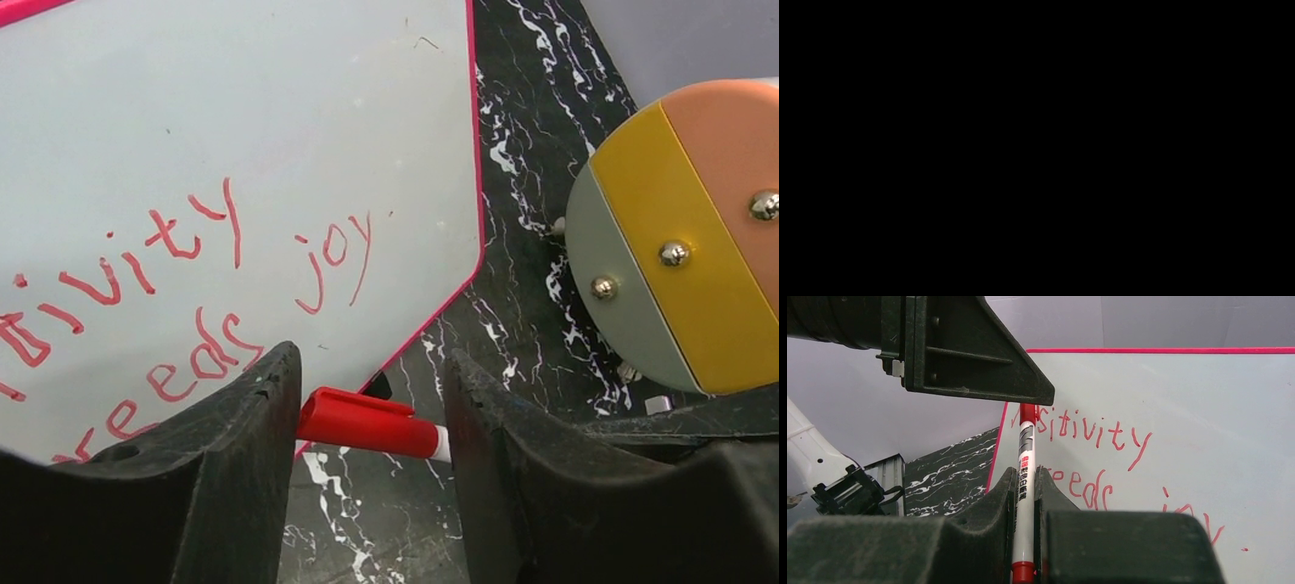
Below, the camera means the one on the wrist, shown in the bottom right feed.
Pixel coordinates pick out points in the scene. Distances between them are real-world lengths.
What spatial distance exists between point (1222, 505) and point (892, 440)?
0.756 meters

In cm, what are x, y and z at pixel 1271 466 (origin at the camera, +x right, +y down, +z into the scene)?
(19.2, 2.0, 21.5)

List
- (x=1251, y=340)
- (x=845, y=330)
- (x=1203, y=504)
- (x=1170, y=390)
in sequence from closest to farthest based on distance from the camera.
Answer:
1. (x=845, y=330)
2. (x=1203, y=504)
3. (x=1170, y=390)
4. (x=1251, y=340)

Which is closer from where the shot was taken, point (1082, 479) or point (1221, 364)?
point (1221, 364)

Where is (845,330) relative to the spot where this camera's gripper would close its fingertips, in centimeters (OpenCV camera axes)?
(-10.9, -8.4, 0.4)

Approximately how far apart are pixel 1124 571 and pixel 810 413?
0.809 metres

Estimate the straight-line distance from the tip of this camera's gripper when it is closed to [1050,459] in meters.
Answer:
0.193

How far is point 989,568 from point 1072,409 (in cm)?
28.5

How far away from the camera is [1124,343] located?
32.05 inches

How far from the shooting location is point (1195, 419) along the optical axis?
0.250 metres

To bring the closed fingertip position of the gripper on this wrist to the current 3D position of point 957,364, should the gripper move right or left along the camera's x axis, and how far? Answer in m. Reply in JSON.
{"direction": "left", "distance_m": 0.041}

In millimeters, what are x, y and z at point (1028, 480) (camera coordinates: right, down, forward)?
(-7, 19, 134)

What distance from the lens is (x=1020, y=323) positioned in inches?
29.37

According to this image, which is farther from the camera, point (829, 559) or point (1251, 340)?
point (1251, 340)

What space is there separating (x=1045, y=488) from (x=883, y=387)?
2.302 feet

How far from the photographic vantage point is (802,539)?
0.105 feet

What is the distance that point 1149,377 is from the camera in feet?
0.917

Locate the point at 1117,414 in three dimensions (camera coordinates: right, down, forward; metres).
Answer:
(0.087, -0.032, 0.296)

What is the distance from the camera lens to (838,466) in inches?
15.70

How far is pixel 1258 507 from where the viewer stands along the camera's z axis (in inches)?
8.52

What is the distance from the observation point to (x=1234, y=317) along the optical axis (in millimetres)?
524

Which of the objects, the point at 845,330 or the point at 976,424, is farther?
the point at 976,424

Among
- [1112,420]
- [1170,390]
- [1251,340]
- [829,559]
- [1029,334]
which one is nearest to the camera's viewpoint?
[829,559]

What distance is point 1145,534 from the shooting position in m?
0.033

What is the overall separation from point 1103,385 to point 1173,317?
483mm

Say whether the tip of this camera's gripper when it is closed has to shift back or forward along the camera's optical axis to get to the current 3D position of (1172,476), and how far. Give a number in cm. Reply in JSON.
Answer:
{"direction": "forward", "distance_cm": 10.8}

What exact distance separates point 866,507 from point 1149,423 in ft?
1.448
